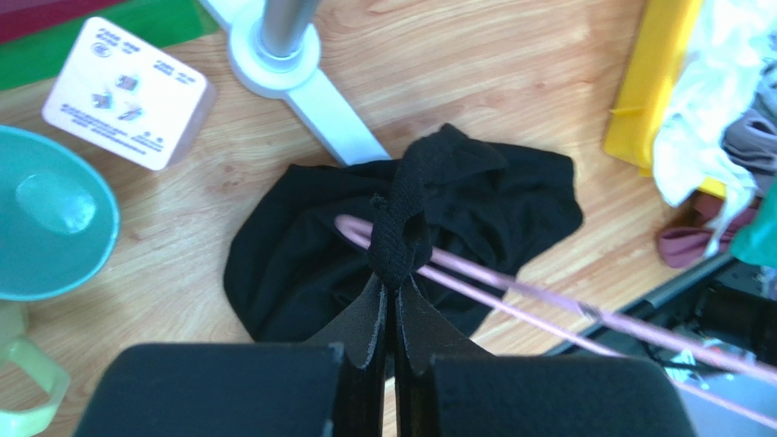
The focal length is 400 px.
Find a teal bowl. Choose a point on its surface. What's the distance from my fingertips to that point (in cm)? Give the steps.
Where the fingertips would meet: at (392, 272), depth ~ 14.9 cm
Teal bowl: at (61, 217), depth ~ 24.9 cm
Ahead = object depth - fingertip depth = 24.9 - 14.9 = 10.0 cm
Right of the fingertips ~ -21.2 cm
Down from the fingertips ~ -2.2 cm
Distance = sqrt(ahead**2 + right**2 + down**2) = sqrt(10.0**2 + (-21.2)**2 + (-2.2)**2) = 23.5 cm
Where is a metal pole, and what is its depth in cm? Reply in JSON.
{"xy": [276, 34], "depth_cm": 20.4}
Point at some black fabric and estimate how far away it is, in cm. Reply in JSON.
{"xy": [311, 277], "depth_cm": 27.2}
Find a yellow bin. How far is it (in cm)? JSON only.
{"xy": [659, 81], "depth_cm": 32.9}
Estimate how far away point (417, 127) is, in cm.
32.4
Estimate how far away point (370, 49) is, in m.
0.301
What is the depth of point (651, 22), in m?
0.364
